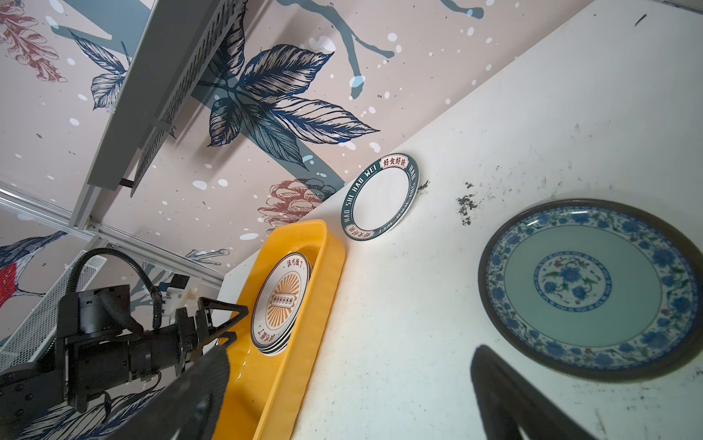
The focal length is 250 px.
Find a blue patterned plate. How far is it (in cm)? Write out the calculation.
Position in the image: (589, 274)
Opposite edges: (590, 200), (590, 378)
Apparent size = 378 - 200 = 178 px
Physical size: about 14.6 cm
Distance from the camera = focal length * physical size / apparent size = 250 * 14.6 / 178 = 20.5 cm
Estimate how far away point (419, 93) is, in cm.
47.1
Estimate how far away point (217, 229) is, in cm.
74.7
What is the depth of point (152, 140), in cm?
36.2
